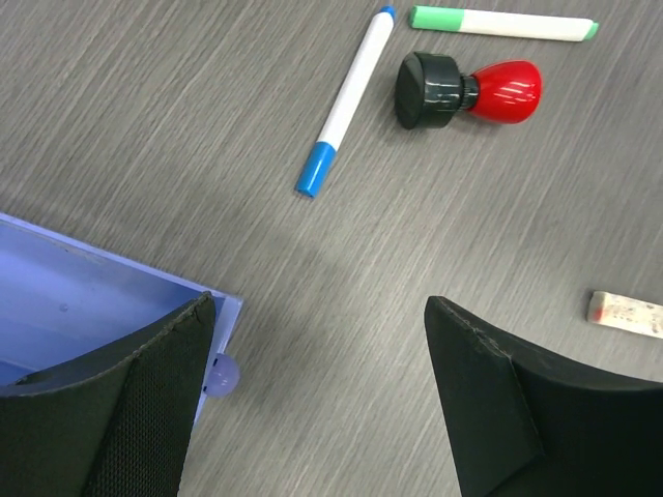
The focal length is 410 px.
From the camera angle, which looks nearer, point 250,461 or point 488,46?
point 250,461

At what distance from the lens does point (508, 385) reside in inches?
3.22

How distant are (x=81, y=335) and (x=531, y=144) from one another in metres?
0.285

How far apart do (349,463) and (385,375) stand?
0.053 metres

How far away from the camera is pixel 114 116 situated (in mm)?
219

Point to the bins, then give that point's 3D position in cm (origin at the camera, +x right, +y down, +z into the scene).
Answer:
(73, 295), at (-13.4, 2.3, 20.8)

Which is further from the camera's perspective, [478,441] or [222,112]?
[222,112]

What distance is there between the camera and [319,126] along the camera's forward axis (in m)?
0.237

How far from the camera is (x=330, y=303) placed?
233 millimetres

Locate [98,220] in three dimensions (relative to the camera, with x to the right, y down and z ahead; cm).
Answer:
(-12.4, -1.6, 21.5)

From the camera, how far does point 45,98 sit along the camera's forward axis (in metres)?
0.214

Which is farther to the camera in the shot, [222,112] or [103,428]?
[222,112]

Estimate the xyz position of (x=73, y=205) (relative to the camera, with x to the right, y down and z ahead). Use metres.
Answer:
(-0.137, -0.024, 0.213)

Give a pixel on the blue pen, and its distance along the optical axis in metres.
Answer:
(347, 98), 0.232 metres

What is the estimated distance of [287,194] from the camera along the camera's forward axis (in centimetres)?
23.2

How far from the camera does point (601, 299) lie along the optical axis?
0.250 meters

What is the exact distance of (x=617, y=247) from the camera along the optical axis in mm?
264

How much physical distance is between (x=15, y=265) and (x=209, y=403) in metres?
0.122

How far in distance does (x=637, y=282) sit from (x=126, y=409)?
30.5 cm
